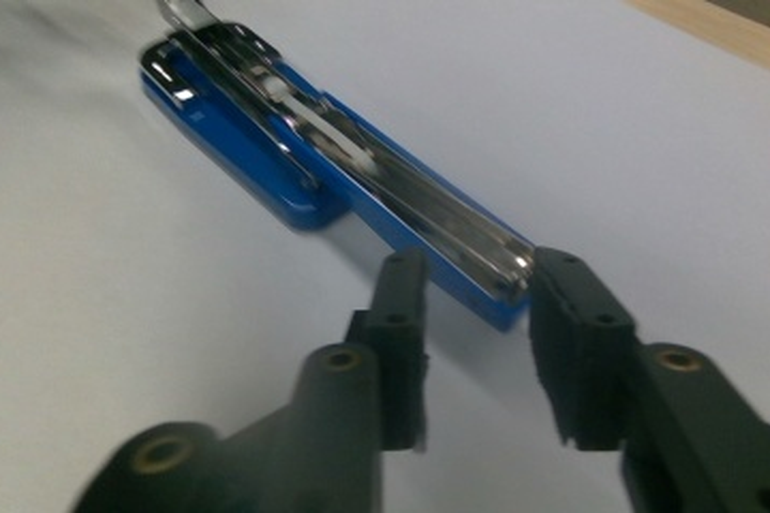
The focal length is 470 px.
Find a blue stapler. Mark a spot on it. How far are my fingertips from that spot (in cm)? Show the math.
Where the fingertips would meet: at (474, 283), depth ≈ 11.2 cm
Blue stapler: at (313, 161), depth ≈ 16.0 cm
Forward = object depth - fingertip depth = 16.0 - 11.2 = 4.8 cm
Right of the fingertips ≈ -5.2 cm
Down from the fingertips ≈ -3.9 cm
Distance = √(forward² + right² + down²) = √(4.8² + (-5.2)² + (-3.9)²) = 8.1 cm
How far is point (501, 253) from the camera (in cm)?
11.7
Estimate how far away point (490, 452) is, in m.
0.135
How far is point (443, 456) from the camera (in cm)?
13.4
